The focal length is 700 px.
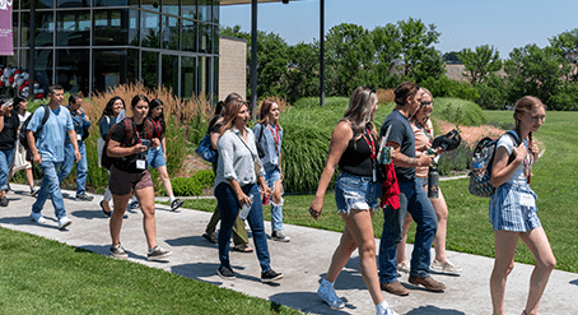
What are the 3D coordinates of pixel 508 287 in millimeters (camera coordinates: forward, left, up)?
(6360, -1966, -1158)

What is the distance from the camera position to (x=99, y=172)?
11382mm

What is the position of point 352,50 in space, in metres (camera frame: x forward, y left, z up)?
(57.29, -5.20, 8.84)

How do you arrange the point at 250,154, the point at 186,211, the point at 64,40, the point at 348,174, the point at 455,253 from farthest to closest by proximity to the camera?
the point at 64,40 > the point at 186,211 > the point at 455,253 > the point at 250,154 > the point at 348,174

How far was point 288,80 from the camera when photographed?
50661 millimetres

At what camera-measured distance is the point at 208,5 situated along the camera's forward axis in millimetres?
26556

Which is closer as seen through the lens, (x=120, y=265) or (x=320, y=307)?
(x=320, y=307)

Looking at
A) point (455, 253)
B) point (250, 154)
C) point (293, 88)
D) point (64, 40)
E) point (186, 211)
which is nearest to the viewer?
point (250, 154)

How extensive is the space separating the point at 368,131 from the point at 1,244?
442 cm

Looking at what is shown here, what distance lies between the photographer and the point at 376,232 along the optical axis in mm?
8627

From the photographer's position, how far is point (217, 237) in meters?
8.11

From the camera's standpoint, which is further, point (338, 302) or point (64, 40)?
point (64, 40)

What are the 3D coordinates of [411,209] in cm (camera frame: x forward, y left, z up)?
(609, -106, -45)

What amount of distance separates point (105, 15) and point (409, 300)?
17.9m

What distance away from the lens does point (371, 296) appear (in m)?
5.75

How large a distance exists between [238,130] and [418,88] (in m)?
1.68

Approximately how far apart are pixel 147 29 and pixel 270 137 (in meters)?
15.4

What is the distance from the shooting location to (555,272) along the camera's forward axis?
6.85 metres

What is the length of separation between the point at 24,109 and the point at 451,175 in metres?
8.43

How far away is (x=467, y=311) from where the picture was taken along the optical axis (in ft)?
18.6

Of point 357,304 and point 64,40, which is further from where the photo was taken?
point 64,40

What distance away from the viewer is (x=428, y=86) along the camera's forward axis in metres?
54.7

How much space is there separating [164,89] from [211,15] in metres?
12.8
